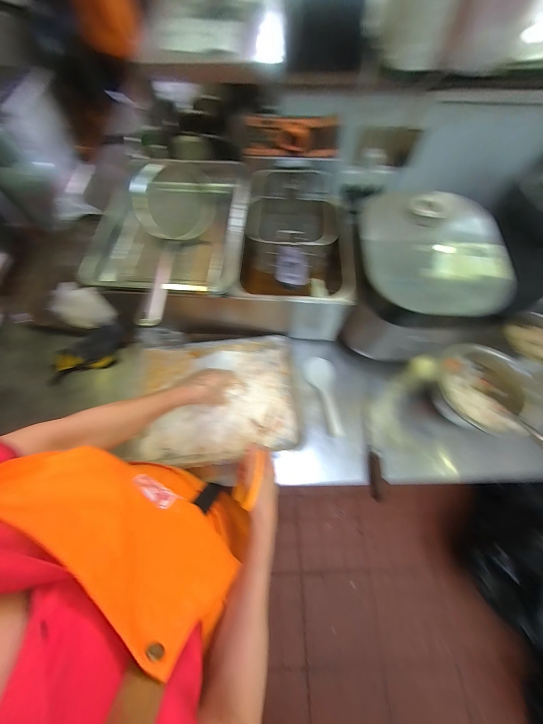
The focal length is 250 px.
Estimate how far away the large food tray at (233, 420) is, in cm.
58.9
